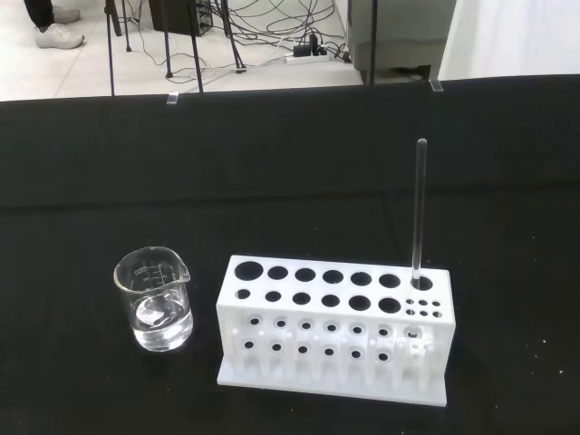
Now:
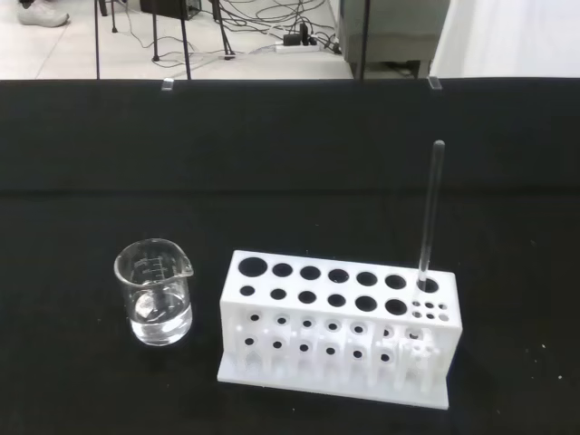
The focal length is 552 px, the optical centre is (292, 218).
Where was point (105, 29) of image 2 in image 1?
[119, 49]
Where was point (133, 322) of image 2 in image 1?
[135, 329]
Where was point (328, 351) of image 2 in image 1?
[327, 352]
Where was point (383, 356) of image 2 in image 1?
[381, 355]
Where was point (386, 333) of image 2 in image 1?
[384, 333]
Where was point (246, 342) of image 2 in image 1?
[246, 345]
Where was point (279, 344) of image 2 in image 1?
[278, 347]
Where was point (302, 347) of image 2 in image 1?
[301, 349]
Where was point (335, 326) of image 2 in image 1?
[334, 327]
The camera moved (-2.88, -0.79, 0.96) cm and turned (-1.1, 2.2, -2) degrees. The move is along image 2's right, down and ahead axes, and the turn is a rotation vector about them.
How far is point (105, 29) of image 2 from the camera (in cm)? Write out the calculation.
Same point in image 1: (119, 49)
Lens distortion: small
Corrected for the turn = (119, 49) rotated by (1.1, -2.2, 2) degrees = (101, 29)
Parallax in x = 101 - 105 = -4 px, too small to triangulate
Depth ≈ 315.1 cm
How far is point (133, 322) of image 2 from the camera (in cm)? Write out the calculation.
Same point in image 1: (135, 329)
Lens distortion: small
Corrected for the turn = (135, 329) rotated by (1.1, -2.2, 2) degrees = (109, 313)
Parallax in x = 109 - 133 = -24 px
Pixels from centre = 109 - 292 = -183 px
Depth = (focal length * move right - pixels from centre * move ahead) / parallax = (552 * (-2.88) - (-183) * 0.96) / (-24) = (-1589.76 - (-175.68)) / (-24) = -1414.08 / (-24) = 58.9 cm
